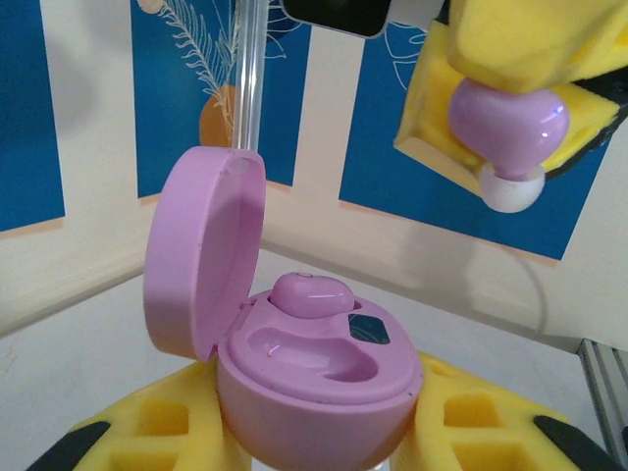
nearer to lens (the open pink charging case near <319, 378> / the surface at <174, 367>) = the open pink charging case near <319, 378>
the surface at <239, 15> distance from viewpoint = 75.1 centimeters
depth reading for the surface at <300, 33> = 74.6 centimeters
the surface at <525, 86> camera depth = 6.3 centimeters
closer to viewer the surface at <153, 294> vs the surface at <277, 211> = the surface at <153, 294>
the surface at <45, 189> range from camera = 51.2 centimeters
